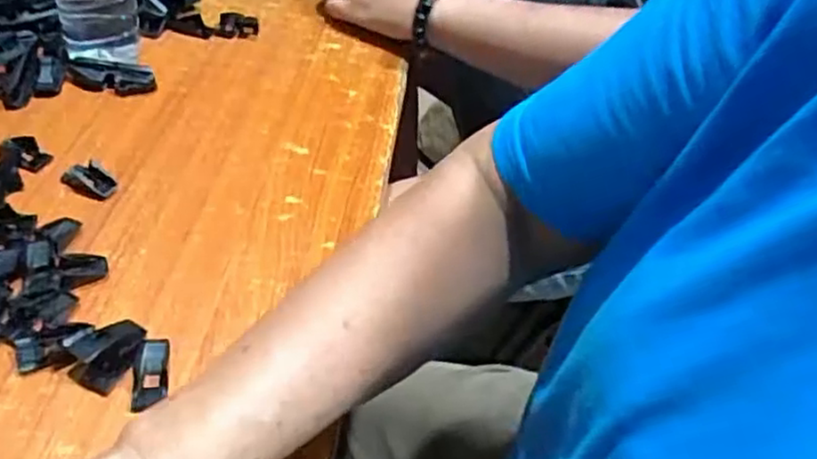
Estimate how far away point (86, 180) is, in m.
0.49
